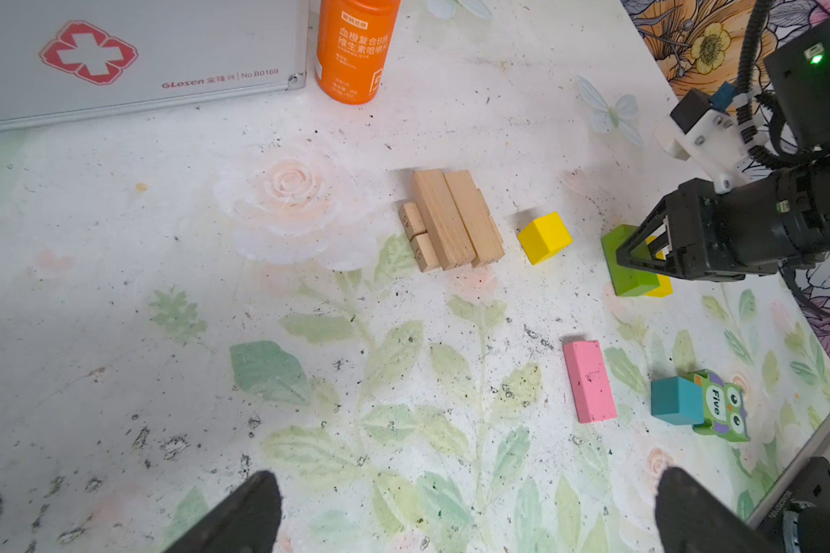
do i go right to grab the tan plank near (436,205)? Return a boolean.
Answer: false
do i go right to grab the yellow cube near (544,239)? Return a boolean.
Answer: true
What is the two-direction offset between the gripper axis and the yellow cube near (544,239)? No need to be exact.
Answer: It's 7 cm to the right and 4 cm down.
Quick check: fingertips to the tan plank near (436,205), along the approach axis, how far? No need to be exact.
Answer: Looks like 23 cm.
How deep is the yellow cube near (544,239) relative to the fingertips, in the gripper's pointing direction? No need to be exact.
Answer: Roughly 25 cm ahead of the tips.
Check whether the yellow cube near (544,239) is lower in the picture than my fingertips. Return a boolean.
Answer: False.
